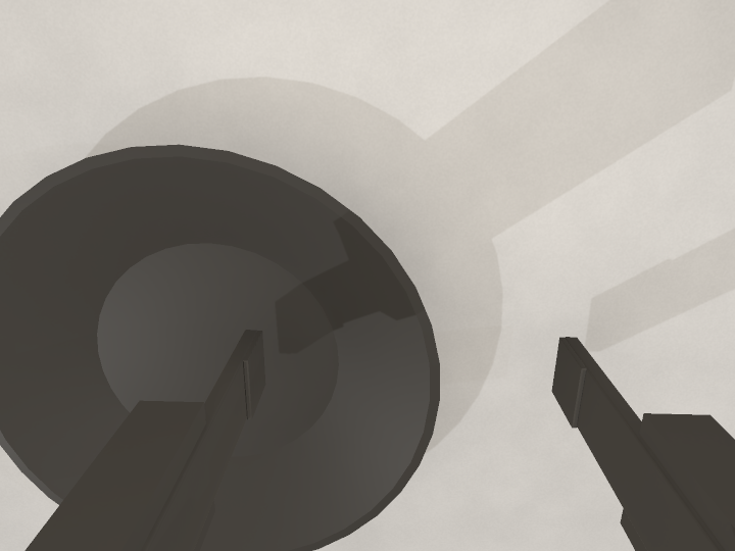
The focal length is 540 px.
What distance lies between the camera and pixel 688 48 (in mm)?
143

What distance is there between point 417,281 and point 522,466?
82 mm

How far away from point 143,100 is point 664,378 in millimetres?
184

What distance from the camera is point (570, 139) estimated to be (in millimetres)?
153

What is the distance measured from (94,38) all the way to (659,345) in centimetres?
19.3

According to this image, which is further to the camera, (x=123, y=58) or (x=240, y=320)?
(x=240, y=320)

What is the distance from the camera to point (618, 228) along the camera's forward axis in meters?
0.162

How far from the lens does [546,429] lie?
0.188m

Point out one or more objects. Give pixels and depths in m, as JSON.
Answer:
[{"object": "plate", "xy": [169, 312], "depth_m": 0.173}]

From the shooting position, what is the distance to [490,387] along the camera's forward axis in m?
0.183

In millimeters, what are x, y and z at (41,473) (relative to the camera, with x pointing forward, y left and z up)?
(178, 107, -65)

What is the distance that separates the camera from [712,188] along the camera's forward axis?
0.156m

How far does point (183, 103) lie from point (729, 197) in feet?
0.524

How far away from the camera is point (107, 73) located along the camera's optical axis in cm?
15.1

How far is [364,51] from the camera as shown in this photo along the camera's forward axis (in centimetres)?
14.7

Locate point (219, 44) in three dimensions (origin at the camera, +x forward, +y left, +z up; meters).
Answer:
(0.147, 0.040, 0.063)

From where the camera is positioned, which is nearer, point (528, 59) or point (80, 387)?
point (528, 59)
